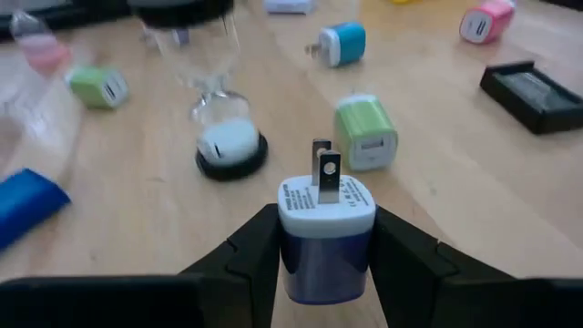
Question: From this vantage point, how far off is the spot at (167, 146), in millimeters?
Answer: About 208 mm

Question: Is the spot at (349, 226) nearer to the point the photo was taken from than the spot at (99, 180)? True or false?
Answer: True

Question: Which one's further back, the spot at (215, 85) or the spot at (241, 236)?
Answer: The spot at (215, 85)

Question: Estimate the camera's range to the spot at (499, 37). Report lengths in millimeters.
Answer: About 279 mm

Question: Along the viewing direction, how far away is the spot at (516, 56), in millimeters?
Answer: About 252 mm

